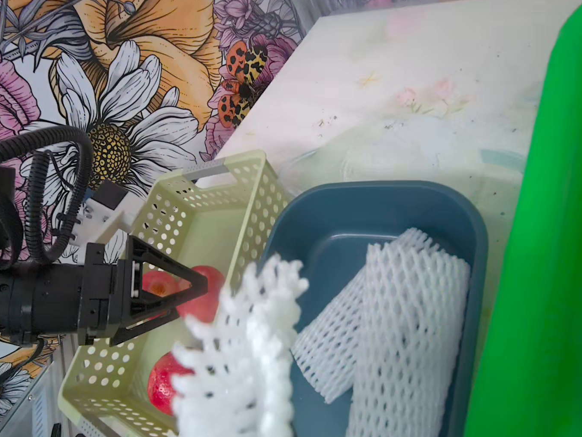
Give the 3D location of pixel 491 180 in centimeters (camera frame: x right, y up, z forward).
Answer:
(17.1, 2.9, 27.1)

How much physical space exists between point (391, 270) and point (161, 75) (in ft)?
1.504

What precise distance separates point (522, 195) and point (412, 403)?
0.125 meters

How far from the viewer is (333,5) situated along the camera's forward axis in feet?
1.890

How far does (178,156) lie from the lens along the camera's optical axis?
52.5cm

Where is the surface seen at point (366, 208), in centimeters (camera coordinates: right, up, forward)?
(6.7, 0.7, 27.5)

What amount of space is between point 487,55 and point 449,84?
0.043m

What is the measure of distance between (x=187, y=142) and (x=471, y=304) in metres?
0.494

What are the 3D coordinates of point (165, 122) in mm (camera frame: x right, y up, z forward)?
(-219, 153, 492)

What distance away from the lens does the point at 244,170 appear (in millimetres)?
341

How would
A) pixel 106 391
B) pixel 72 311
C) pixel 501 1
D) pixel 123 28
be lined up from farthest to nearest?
pixel 123 28 > pixel 501 1 > pixel 106 391 > pixel 72 311

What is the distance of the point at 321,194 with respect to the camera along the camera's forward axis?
10.95 inches

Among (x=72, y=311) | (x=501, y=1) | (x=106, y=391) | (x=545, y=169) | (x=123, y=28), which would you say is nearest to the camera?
(x=545, y=169)

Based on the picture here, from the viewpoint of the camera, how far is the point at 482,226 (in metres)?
0.191

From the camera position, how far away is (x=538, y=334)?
0.449ft

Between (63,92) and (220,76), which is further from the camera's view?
(220,76)

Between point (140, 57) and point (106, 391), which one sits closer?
point (106, 391)

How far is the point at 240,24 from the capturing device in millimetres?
521

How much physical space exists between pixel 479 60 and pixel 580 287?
245 mm

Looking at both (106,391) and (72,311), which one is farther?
(106,391)

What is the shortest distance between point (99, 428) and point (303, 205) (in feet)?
0.902

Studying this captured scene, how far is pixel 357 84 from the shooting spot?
0.422 m

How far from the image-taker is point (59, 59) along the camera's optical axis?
377 millimetres
